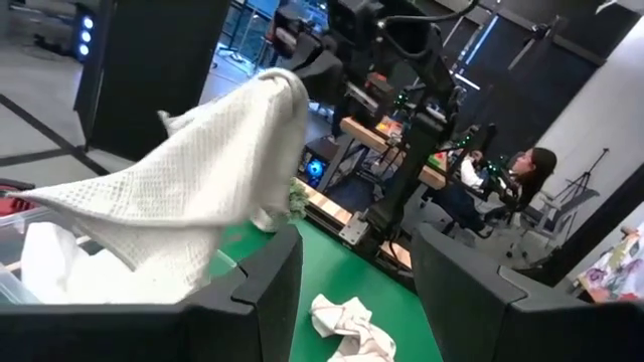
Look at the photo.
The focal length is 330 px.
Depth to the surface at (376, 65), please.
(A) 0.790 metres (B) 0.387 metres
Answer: B
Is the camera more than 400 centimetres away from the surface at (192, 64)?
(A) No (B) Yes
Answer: A
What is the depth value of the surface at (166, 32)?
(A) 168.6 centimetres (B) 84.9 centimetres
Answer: A
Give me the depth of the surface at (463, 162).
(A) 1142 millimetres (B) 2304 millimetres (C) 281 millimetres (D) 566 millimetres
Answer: B
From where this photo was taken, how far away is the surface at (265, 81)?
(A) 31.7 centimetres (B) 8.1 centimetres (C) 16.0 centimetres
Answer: A
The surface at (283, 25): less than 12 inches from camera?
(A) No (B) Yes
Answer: A
